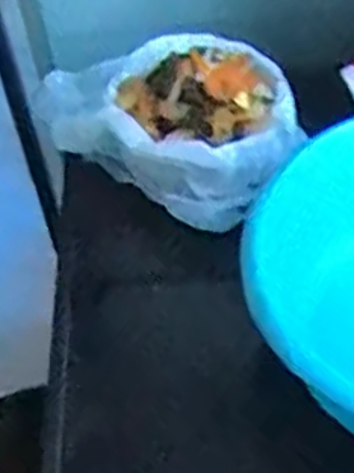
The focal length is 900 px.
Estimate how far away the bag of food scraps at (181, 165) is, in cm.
87.7
